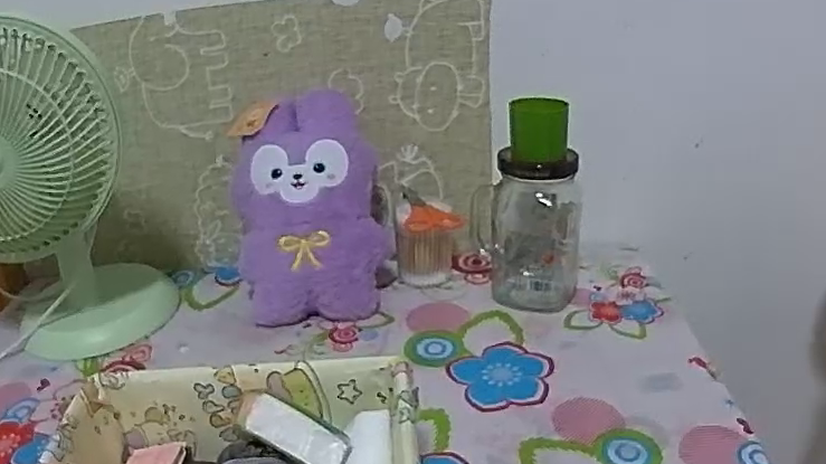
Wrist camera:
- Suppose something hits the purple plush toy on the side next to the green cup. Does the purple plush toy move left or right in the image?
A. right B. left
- B.
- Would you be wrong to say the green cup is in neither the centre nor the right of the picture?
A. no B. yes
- B.
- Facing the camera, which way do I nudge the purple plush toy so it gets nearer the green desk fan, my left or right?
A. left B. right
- B.
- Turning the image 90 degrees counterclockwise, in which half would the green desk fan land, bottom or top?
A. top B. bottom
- B.
